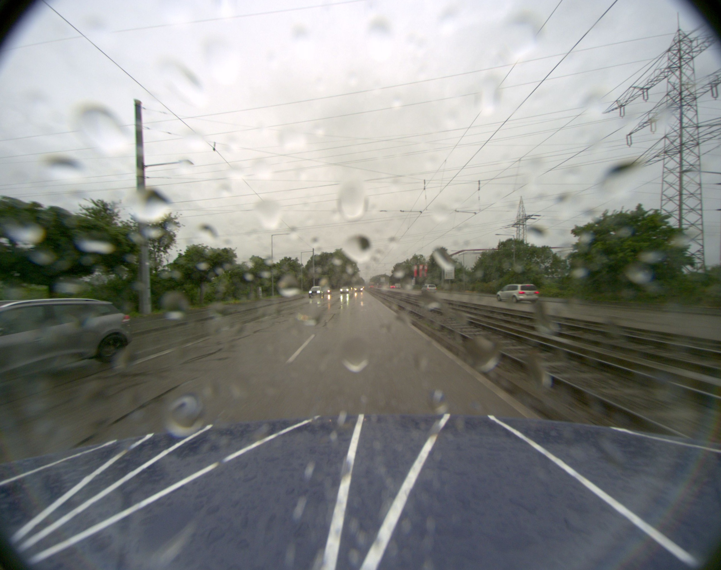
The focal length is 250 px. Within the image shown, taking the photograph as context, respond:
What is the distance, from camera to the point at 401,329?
9.36 meters

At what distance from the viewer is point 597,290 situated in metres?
23.8

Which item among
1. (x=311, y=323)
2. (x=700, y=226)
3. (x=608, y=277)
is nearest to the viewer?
(x=311, y=323)

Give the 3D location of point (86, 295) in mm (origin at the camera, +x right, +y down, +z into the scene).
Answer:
(-16880, 462, 15541)

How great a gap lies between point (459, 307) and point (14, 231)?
70.0ft

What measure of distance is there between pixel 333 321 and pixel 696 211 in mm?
46836

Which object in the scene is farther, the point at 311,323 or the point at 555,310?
the point at 555,310

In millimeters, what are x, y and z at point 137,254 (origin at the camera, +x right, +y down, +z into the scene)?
(-11321, -1700, 12793)

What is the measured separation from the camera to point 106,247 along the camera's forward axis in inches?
388

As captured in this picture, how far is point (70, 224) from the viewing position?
8.86 m

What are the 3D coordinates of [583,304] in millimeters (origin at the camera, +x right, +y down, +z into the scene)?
(18341, 1378, 20930)

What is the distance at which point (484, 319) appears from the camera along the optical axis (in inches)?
483

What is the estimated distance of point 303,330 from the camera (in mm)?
9786

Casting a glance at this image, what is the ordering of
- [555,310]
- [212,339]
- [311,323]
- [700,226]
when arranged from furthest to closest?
[700,226] → [555,310] → [311,323] → [212,339]

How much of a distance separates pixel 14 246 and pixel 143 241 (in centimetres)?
511

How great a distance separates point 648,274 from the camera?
19.8 meters

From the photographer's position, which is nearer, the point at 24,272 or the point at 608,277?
the point at 24,272

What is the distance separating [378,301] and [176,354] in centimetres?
1890

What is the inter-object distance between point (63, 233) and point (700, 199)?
183 feet

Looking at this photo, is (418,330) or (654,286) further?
(654,286)

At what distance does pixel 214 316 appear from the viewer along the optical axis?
47.8 feet

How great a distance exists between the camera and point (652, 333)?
27.4 ft

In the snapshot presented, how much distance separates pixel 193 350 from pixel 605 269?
2800 cm
